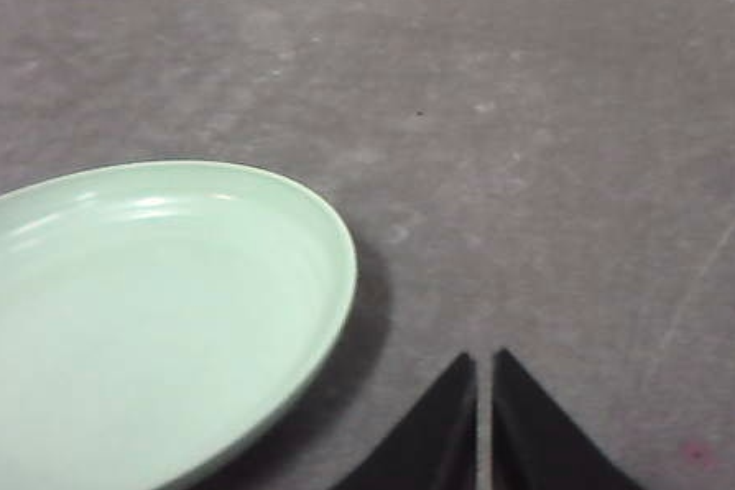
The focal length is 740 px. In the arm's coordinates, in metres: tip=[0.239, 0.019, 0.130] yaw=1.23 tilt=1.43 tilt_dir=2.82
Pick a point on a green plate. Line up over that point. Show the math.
Green plate: pixel (143, 311)
Spot straight below the gripper: below the image
Gap right in the image ~ -0.148 m
Gap up in the image ~ 0.151 m
Image right, in the arm's axes = (cos(yaw), sin(yaw)) = (cos(1.23), sin(1.23)) = (0.334, 0.942)
Image up, in the arm's axes = (-sin(yaw), cos(yaw)) = (-0.942, 0.334)
Move = gap right * image right + gap up * image up = -0.148 * (0.334, 0.942) + 0.151 * (-0.942, 0.334) = (-0.192, -0.089) m
Target = tip + move = (0.239, 0.019) + (-0.192, -0.089) = (0.047, -0.070) m
Distance to move = sqrt((-0.192)**2 + (-0.089)**2) = 0.212 m
Lined up before the move (within 0.02 m)? 0.212 >= 0.02, so no
